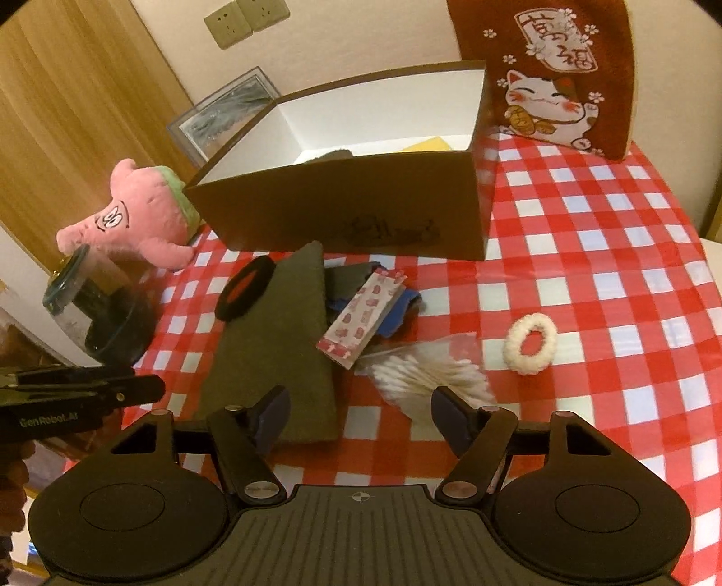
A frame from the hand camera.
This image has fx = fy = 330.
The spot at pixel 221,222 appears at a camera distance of 393 mm.
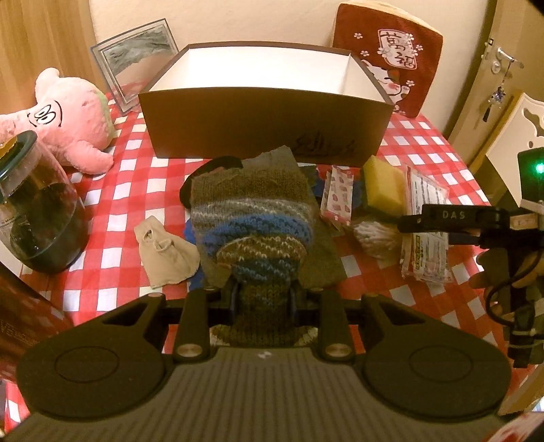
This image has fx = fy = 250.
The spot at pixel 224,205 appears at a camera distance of 144 mm.
